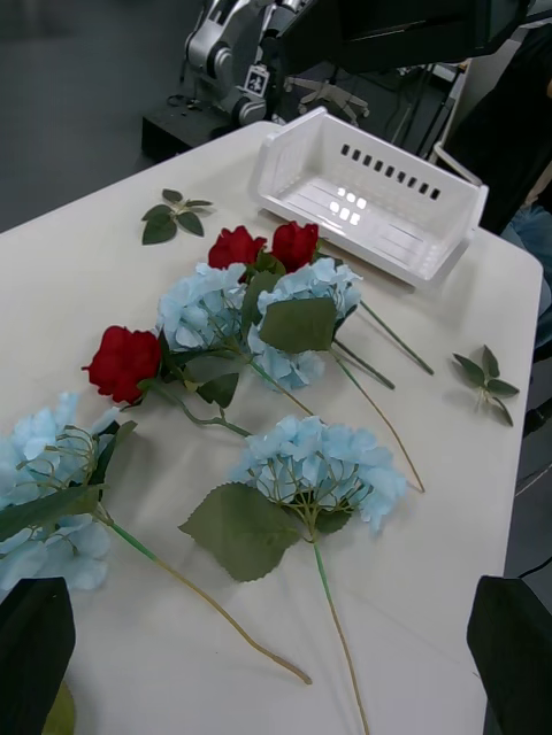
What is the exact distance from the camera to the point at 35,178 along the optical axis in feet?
6.42

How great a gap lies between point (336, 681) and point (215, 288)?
1.235 ft

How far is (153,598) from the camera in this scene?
366mm

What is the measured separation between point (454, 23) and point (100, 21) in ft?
13.97

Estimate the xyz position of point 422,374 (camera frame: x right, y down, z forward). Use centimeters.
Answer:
(20.8, 1.0, 63.1)

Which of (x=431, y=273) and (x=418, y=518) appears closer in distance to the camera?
(x=418, y=518)

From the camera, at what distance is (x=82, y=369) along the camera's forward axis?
18.52 inches

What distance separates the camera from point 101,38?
320.0 centimetres

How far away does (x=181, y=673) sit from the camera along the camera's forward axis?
1.109 ft

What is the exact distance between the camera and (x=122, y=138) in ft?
7.79

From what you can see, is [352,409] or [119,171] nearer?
[352,409]

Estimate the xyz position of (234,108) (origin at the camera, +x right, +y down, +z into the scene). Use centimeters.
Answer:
(-19.5, -127.3, 219.4)

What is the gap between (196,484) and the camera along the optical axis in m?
0.44

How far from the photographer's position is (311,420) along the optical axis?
0.42 metres

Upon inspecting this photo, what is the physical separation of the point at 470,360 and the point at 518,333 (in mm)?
152

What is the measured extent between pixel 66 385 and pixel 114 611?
9.06 inches

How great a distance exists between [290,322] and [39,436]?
0.26 metres

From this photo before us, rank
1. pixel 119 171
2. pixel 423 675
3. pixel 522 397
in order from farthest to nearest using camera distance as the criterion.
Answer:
1. pixel 119 171
2. pixel 522 397
3. pixel 423 675

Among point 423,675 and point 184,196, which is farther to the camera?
point 184,196

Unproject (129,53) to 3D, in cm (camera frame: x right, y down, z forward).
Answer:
(-101.9, -222.7, 315.0)

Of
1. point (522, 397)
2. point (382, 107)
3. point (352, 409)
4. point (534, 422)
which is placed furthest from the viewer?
point (382, 107)

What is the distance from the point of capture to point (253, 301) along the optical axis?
1.663 feet

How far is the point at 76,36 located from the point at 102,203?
3350mm
